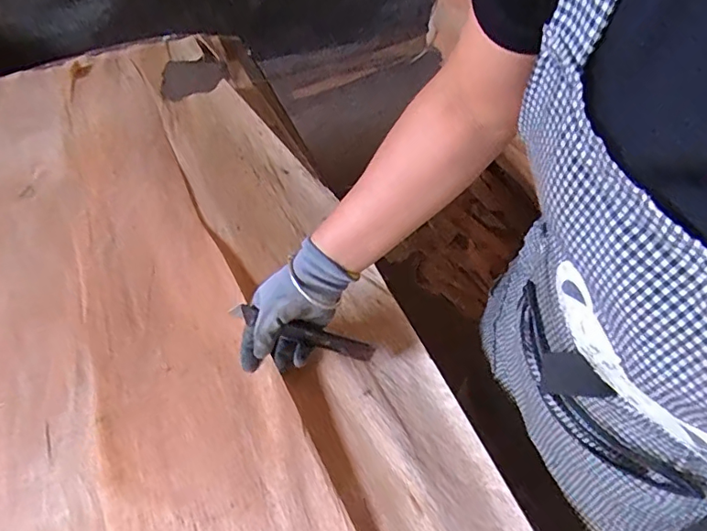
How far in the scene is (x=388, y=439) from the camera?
529 mm

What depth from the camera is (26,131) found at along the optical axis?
0.90 metres

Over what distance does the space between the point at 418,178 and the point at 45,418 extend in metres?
0.46

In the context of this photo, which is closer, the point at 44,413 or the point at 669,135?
the point at 669,135

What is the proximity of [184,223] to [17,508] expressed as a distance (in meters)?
0.38

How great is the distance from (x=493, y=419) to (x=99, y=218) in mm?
632

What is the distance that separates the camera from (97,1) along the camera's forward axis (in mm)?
2008

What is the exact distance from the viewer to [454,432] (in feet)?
1.77

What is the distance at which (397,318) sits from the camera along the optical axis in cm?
64.2

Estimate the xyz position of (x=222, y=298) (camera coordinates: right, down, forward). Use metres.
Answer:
(-0.160, 0.041, 0.641)

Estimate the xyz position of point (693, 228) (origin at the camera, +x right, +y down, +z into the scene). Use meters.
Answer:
(0.129, -0.014, 0.198)

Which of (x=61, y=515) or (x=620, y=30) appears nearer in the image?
(x=620, y=30)

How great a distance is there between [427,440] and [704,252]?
385mm

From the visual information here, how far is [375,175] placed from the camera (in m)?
0.47

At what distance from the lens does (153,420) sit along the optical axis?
1.780 feet

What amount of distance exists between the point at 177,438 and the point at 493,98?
17.02 inches

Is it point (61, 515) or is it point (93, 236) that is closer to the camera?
point (61, 515)

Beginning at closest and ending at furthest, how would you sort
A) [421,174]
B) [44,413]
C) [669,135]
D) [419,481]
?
[669,135] → [421,174] → [419,481] → [44,413]

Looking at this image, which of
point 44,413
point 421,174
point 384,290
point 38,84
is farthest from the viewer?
point 38,84

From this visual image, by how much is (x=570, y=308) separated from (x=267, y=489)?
1.061 ft

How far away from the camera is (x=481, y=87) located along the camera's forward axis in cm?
37.1

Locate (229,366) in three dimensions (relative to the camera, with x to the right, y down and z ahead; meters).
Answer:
(-0.138, 0.112, 0.579)

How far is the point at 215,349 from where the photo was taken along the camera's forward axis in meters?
0.59
